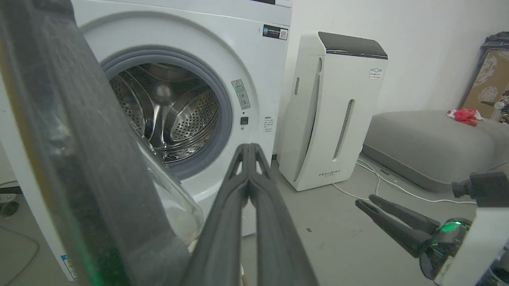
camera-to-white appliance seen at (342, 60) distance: 72.9 centimeters
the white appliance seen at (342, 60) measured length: 72.9 centimeters
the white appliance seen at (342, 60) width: 39.9 centimeters
